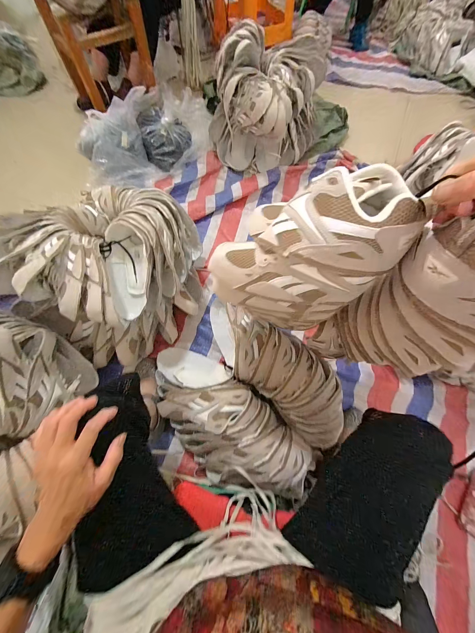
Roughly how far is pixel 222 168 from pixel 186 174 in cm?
16.7

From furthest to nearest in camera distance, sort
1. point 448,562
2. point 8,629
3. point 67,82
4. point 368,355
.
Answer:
point 67,82 > point 448,562 > point 368,355 > point 8,629

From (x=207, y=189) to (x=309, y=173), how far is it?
1.563ft

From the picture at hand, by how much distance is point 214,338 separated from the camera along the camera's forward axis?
2.537 feet

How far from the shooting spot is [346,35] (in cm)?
145.1

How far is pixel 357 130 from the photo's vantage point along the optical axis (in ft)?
4.105

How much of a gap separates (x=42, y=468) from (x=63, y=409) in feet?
0.205

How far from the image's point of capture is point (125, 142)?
0.925m

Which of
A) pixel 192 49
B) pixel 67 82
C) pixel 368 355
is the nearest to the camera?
pixel 368 355

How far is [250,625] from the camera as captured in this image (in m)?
0.168

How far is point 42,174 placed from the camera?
1328mm

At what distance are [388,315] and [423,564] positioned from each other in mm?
695

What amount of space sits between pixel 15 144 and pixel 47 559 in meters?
1.777

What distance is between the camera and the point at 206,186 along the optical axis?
1026mm

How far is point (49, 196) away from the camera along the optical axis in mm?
1373

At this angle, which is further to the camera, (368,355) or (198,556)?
(368,355)

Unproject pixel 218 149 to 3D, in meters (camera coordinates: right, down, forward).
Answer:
(-0.082, -0.737, 1.044)

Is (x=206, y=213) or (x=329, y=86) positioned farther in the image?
(x=329, y=86)

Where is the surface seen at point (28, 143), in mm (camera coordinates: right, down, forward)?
(-1112, -922, 1257)

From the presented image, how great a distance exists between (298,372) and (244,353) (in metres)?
0.150

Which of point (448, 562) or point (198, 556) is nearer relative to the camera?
point (198, 556)

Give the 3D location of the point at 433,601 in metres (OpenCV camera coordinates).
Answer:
(0.460, 0.671, 0.555)

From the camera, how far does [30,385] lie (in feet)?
1.703
